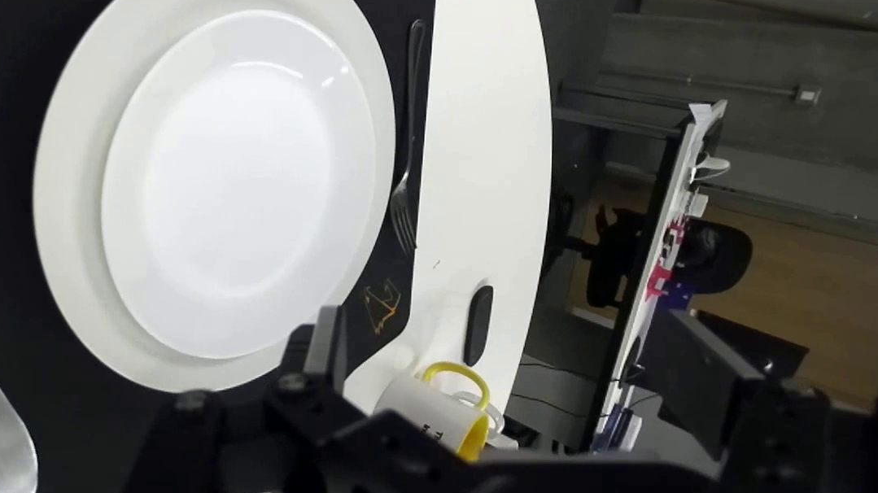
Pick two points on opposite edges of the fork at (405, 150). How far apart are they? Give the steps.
True size ≈ 18.0 cm
Edge pixels: (401, 247), (411, 25)
Size in the image = √((411 − 401)² + (247 − 25)²) = 222 px
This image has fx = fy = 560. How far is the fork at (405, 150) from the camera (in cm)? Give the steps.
Distance from the camera = focal length × true size ÷ size in the image = 560 × 18.0 ÷ 222 = 45.4 cm
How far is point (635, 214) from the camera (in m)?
2.969
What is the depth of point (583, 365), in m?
2.585
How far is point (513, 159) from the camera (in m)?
0.649
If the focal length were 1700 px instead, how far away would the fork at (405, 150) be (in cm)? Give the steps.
Distance from the camera = focal length × true size ÷ size in the image = 1700 × 18.0 ÷ 222 = 137.8 cm
